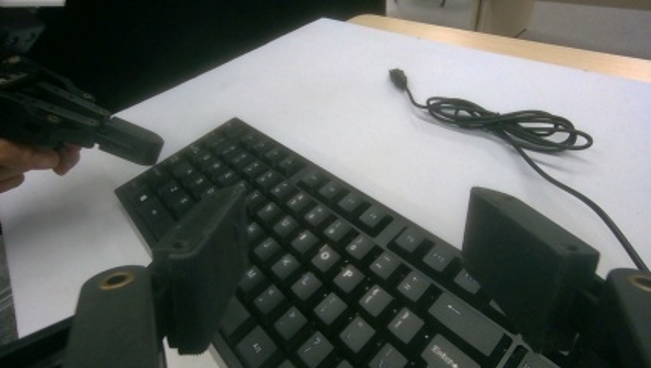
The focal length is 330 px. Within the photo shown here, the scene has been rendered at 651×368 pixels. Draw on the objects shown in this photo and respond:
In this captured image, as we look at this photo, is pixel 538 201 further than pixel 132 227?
No

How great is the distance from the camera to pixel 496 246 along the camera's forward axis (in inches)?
3.43

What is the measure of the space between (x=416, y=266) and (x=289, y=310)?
0.073m

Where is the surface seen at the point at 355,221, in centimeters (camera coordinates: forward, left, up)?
(21.1, -1.9, -2.4)

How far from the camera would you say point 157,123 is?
0.385 meters

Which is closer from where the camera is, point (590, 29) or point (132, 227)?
point (132, 227)

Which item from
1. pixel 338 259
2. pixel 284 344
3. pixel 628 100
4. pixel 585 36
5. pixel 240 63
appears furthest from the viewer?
pixel 585 36

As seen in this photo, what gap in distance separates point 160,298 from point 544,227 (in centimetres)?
8.4

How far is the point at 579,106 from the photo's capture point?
293 mm

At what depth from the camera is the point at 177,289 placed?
65mm

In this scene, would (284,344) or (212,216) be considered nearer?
(212,216)

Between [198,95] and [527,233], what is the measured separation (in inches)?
16.49

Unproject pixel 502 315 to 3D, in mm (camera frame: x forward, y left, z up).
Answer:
(155, -83, -61)

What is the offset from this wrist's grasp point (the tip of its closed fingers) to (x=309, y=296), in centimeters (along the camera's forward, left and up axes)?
(6.5, 1.7, -5.3)

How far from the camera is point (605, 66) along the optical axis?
0.367m

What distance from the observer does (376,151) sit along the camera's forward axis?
0.955ft

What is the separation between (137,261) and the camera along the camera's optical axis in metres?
0.239

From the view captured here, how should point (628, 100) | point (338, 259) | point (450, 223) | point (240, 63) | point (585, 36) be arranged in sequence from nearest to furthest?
point (338, 259) < point (450, 223) < point (628, 100) < point (240, 63) < point (585, 36)

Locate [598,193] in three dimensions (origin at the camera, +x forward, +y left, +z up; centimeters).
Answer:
(22.2, -18.3, -0.7)

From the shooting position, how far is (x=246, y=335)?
17.1 centimetres

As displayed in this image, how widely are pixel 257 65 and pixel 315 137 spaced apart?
0.207 metres

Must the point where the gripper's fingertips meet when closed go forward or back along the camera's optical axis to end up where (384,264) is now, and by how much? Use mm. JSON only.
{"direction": "forward", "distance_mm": 71}

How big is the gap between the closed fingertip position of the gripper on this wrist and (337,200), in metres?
0.114

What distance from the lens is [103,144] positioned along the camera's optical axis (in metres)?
0.248

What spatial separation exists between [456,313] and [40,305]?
0.265m

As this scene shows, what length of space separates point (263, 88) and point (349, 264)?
289 mm

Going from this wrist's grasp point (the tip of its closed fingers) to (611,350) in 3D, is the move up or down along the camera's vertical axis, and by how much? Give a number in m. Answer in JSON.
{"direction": "down", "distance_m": 0.023}
